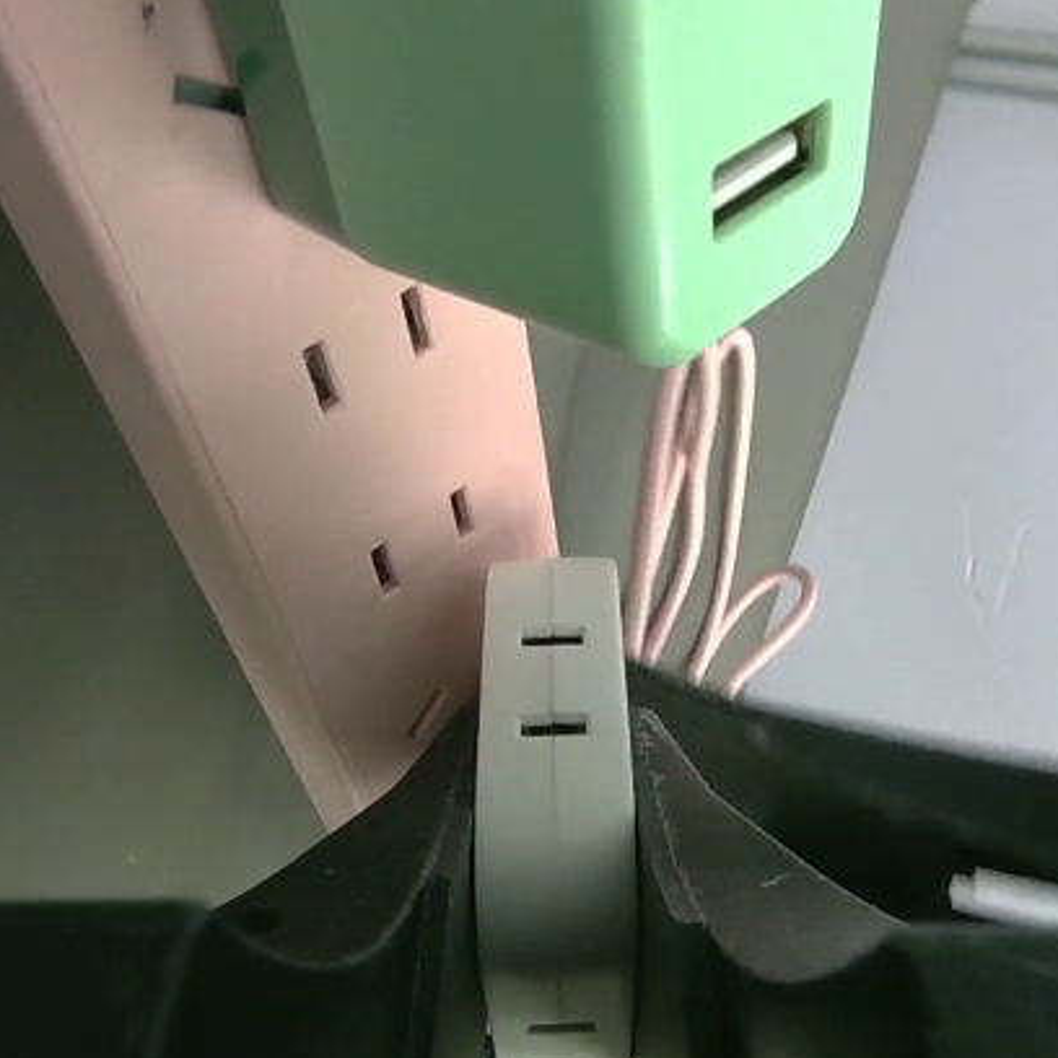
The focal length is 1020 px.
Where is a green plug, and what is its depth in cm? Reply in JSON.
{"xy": [615, 156], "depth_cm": 6.7}
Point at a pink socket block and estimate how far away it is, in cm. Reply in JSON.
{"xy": [325, 416], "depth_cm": 10.8}
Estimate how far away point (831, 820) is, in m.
0.186
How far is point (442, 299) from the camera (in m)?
0.114
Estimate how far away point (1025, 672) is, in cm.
67.4
